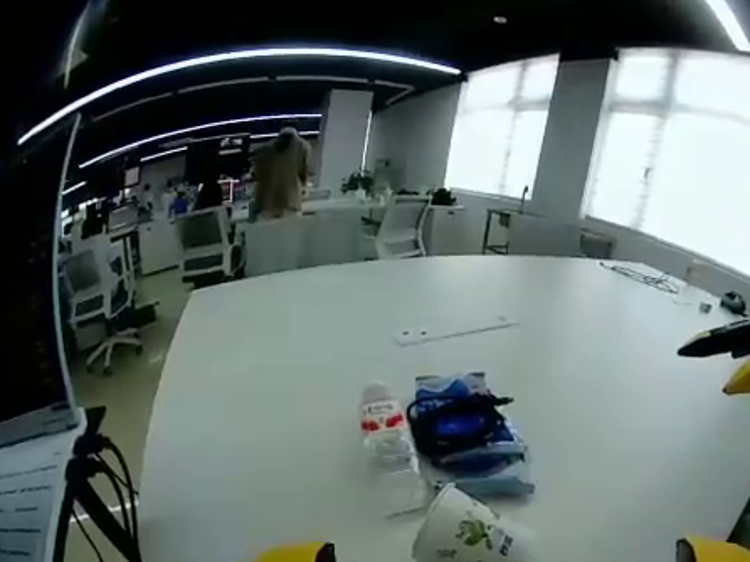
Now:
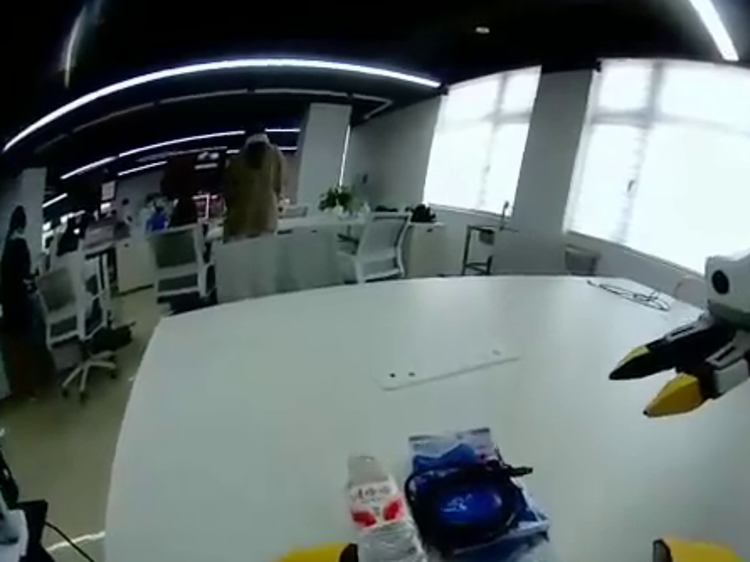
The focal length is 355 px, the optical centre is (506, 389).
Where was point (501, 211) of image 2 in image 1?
[521, 195]
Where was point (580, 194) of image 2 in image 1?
[598, 180]
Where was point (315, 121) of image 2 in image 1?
[336, 107]
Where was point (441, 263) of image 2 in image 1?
[461, 244]
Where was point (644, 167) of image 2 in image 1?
[661, 155]
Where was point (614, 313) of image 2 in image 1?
[623, 293]
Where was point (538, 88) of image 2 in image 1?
[557, 76]
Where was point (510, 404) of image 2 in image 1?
[507, 359]
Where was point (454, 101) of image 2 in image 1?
[475, 88]
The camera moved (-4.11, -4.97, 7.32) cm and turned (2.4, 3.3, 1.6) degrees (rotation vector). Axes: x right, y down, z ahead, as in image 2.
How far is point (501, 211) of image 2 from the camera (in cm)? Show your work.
Match in image 1: (521, 195)
Lens distortion: too large to triangulate
Estimated depth: about 330.2 cm
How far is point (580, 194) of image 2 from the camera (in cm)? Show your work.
Match in image 1: (598, 180)
Lens distortion: too large to triangulate
Estimated depth: about 272.4 cm
